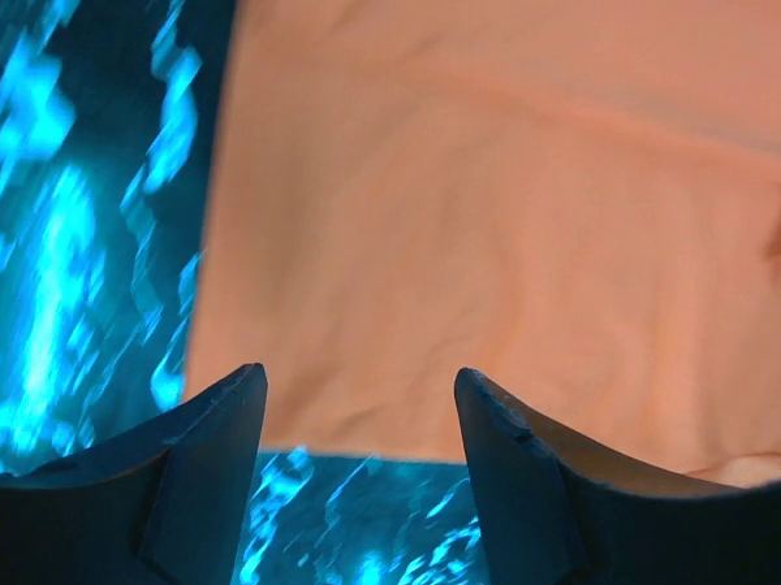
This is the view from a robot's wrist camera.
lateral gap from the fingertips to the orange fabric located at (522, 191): Right: 3 in.
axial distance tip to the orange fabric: 6 in.
